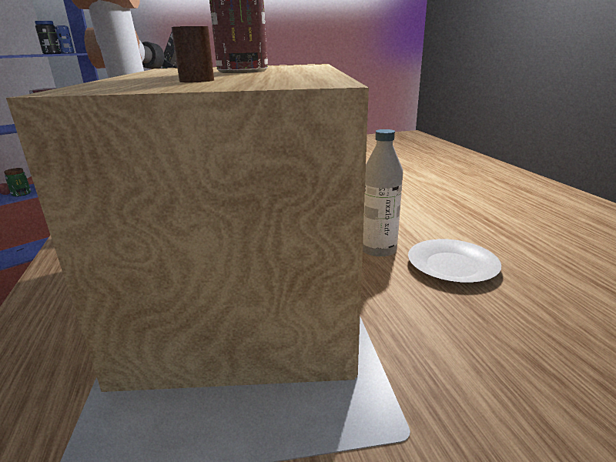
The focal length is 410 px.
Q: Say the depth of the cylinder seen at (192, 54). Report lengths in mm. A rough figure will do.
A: 388 millimetres.
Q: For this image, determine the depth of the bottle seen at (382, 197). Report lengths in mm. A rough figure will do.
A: 654 millimetres.
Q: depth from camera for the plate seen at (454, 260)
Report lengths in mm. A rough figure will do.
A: 673 millimetres.
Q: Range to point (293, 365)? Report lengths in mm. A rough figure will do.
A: 433 millimetres.
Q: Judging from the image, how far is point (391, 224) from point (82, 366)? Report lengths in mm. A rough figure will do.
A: 482 millimetres.
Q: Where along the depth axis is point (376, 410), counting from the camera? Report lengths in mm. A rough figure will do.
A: 408 millimetres.
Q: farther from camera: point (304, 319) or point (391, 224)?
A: Point (391, 224).
